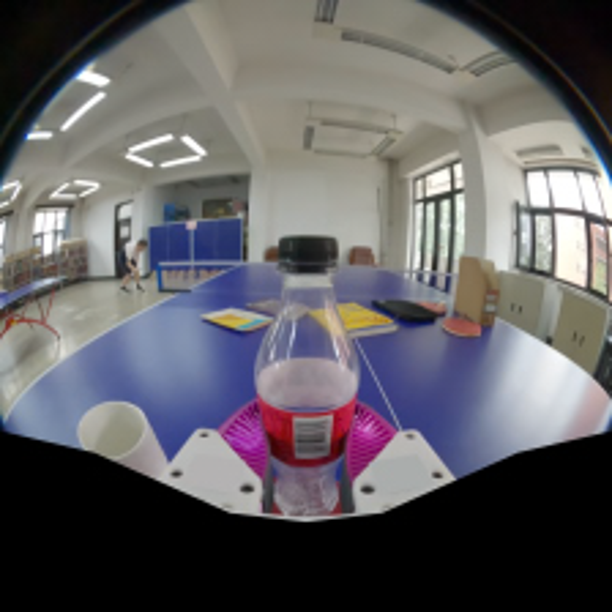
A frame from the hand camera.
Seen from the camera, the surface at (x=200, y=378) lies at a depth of 40 centimeters.
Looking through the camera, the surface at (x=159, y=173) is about 543 centimeters away.
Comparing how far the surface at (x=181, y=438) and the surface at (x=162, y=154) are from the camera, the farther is the surface at (x=162, y=154).
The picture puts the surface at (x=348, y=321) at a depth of 72 centimeters.
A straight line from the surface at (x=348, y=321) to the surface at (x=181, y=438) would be 57 centimeters long.
